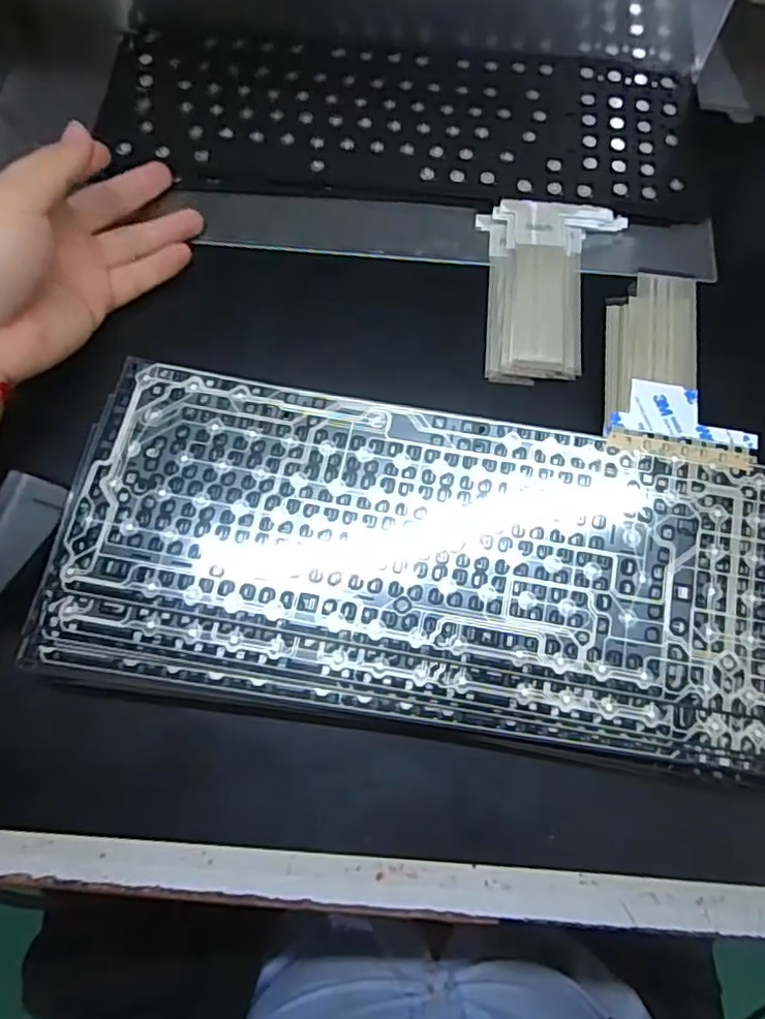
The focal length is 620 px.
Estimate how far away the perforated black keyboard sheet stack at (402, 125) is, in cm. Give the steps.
Edges: (102, 102), (694, 148)
Real size ~ 38.8 cm
Apparent size = sqrt((694 - 102)**2 + (148 - 102)**2) = 594 px
Depth = focal length * real size / apparent size = 620 * 38.8 / 594 = 40.5 cm
